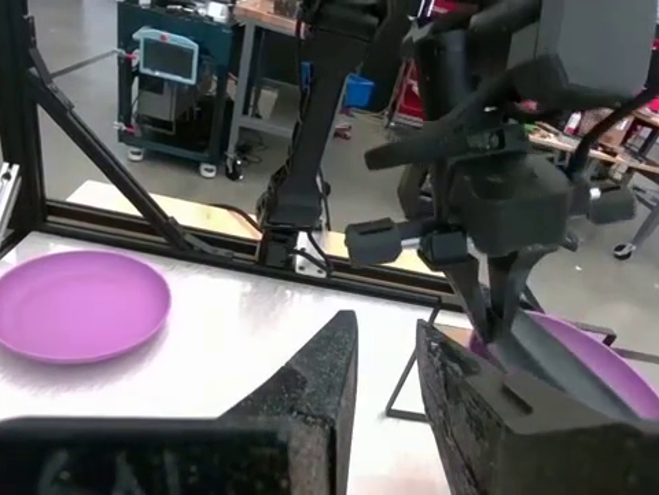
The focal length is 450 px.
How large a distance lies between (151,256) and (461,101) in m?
0.528

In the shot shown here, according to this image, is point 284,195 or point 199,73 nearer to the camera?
point 284,195

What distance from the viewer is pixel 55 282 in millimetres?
555

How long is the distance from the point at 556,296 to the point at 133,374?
2.592 m

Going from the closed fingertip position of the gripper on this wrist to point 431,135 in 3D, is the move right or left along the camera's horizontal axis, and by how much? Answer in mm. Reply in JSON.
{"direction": "right", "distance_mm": 46}

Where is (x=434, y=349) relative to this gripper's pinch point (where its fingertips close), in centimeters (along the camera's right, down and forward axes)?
(0.8, 0.1, -2.2)

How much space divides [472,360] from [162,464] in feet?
0.184

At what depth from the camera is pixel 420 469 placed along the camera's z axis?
47.2cm

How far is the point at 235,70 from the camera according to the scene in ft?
8.444

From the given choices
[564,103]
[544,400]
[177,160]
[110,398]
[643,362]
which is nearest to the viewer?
[544,400]

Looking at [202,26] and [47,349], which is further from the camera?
[202,26]

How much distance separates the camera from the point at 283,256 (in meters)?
0.680

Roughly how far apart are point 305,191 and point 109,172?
26.3 centimetres

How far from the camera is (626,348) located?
2283 millimetres

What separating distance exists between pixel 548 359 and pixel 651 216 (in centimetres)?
355.0

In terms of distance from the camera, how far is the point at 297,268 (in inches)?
27.20

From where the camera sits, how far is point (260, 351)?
55.5 centimetres

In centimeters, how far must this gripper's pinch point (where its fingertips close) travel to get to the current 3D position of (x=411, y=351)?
53.9

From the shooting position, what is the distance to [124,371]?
48.4 centimetres

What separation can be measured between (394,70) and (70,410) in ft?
13.618

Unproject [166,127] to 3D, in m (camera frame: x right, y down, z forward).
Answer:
(-0.978, -0.722, 2.677)

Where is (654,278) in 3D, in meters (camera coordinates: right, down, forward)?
(2.301, 0.219, 3.070)

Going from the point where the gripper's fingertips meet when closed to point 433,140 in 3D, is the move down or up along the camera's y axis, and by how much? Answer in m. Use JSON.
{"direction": "up", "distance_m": 0.080}

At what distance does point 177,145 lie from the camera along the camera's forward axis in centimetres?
273.7

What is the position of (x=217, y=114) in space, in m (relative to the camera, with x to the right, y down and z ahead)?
(-0.679, -0.804, 2.701)

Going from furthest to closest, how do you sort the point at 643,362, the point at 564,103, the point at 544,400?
the point at 643,362
the point at 564,103
the point at 544,400

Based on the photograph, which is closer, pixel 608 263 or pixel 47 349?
pixel 47 349
